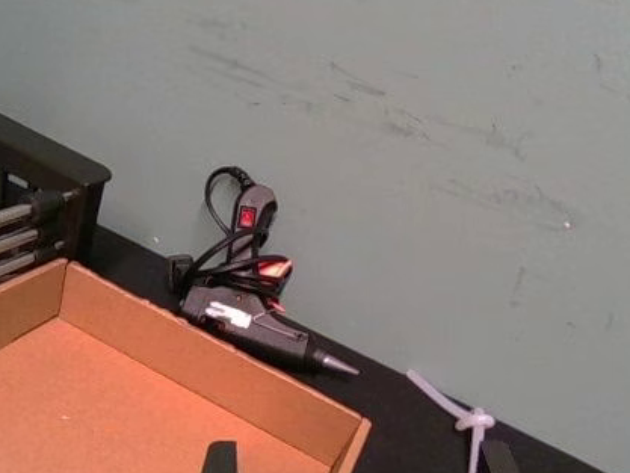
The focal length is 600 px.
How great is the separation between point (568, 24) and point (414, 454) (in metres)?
0.263

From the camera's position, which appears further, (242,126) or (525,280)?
(242,126)

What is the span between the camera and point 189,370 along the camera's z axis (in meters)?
0.339

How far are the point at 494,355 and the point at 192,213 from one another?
24.2 cm

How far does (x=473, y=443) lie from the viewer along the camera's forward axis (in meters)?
0.363

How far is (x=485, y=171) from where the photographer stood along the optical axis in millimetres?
367

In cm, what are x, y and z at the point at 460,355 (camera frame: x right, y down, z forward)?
(10.2, 8.4, 41.0)

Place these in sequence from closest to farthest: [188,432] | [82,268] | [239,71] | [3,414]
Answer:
[3,414] < [188,432] < [82,268] < [239,71]

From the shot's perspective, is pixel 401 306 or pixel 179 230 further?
pixel 179 230

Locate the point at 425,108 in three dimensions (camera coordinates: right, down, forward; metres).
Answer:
(0.068, -0.078, 0.369)

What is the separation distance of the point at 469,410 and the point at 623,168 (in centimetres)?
19.4

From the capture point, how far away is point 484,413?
380 mm

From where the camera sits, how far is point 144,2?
41.6cm

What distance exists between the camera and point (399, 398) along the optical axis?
0.404 m

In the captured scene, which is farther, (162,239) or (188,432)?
(162,239)

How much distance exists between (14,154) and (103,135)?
111mm

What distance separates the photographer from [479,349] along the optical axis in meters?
0.403

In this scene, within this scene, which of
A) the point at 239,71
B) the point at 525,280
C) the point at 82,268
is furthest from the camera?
the point at 239,71

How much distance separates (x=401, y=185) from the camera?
388 millimetres

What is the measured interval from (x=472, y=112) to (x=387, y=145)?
0.184 ft

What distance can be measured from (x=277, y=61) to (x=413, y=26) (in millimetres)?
90

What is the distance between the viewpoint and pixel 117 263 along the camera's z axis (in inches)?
17.36

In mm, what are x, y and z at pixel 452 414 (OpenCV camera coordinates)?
(96, 124, 403)
